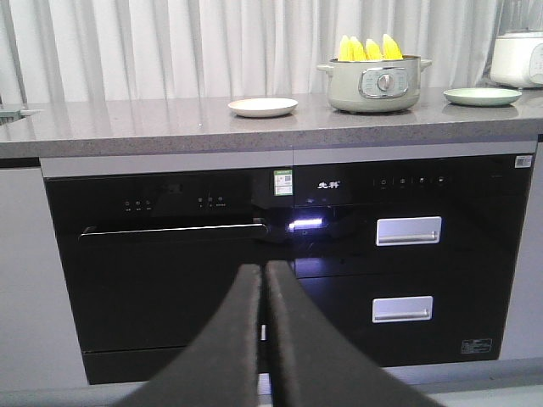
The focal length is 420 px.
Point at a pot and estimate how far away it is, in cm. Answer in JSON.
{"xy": [385, 85], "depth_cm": 104.1}
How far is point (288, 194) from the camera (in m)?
1.044
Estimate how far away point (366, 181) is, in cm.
104.1
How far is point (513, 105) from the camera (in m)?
1.146
